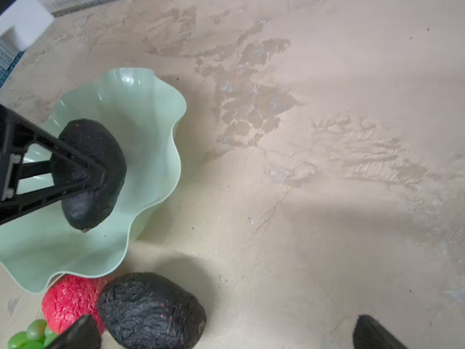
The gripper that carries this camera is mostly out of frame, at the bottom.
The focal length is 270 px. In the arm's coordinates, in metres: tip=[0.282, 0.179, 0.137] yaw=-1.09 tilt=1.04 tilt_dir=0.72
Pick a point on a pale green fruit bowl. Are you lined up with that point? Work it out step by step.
Pale green fruit bowl: at (128, 100)
Where the gripper would land if it went straight down: (285, 341)
Offset right in the picture ≈ -0.149 m
Offset up in the picture ≈ 0.233 m
Picture right, in the arm's axes = (cos(yaw), sin(yaw)) = (cos(-1.09), sin(-1.09)) = (0.462, -0.887)
Picture up, in the arm's axes = (-sin(yaw), cos(yaw)) = (0.887, 0.462)
Move = offset right * picture right + offset up * picture up = -0.149 * (0.462, -0.887) + 0.233 * (0.887, 0.462) = (0.138, 0.240) m
New position = tip + move = (0.282, 0.179) + (0.138, 0.240) = (0.420, 0.419) m
Length of the move = sqrt(0.138^2 + 0.240^2) = 0.277 m
Lined up (within 0.02 m)? 0.277 >= 0.02, so no
